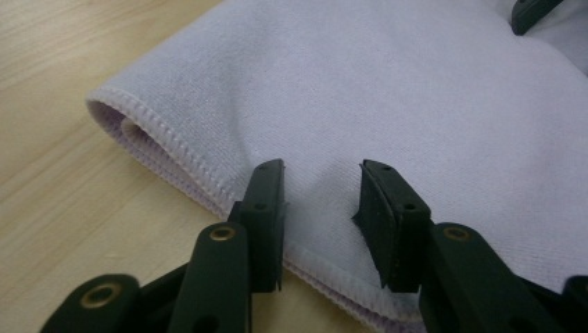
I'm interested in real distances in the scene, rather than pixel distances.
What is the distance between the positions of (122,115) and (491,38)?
0.233 metres

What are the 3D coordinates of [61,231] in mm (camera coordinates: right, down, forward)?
(-80, 22, 102)

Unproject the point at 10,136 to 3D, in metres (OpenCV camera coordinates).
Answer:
(-0.109, -0.012, 0.115)

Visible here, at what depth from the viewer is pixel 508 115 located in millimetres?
171

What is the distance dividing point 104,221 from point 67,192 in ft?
0.061

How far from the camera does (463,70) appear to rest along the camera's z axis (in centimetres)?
18.4

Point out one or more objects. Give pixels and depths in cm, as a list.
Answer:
- towel (416, 89): 16.3 cm

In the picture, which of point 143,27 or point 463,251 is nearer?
point 463,251

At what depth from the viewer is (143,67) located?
0.097m

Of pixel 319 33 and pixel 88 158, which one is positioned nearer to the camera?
pixel 88 158

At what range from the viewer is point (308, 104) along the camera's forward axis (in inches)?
5.11

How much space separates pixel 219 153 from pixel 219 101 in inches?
0.87

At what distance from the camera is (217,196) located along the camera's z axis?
92 mm

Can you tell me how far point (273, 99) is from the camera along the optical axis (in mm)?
126

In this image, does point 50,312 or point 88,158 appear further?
point 88,158

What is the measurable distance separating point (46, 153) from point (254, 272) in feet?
0.327

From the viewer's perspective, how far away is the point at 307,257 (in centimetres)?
9.0

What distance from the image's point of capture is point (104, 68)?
5.41 inches
